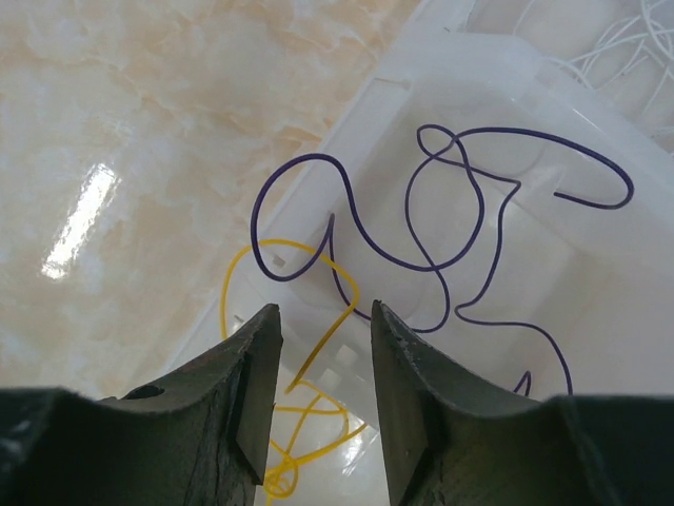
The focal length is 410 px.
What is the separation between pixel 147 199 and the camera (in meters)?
0.214

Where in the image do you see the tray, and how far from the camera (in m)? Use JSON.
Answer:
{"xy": [590, 306], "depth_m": 0.228}

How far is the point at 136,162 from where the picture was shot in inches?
8.37

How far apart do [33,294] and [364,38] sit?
22.0 cm

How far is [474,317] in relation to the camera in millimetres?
228

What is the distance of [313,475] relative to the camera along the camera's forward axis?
0.227 m

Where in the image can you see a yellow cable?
(319, 345)

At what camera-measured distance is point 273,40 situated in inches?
8.39

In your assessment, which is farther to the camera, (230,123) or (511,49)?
(230,123)

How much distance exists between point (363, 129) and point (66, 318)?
0.181m

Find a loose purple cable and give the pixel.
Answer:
[442,211]

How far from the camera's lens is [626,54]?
21.9 cm

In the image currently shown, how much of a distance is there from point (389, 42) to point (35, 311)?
234mm

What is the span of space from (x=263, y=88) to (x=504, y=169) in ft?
0.420

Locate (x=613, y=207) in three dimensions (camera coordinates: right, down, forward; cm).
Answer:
(11.0, -2.0, 16.3)

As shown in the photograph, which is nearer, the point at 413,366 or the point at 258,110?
the point at 413,366

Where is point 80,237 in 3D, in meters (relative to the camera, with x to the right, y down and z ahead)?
(-0.134, -0.010, 0.213)

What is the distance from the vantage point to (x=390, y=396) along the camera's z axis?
0.335 feet

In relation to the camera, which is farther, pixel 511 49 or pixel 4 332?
pixel 4 332

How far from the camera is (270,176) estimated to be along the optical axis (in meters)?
0.218
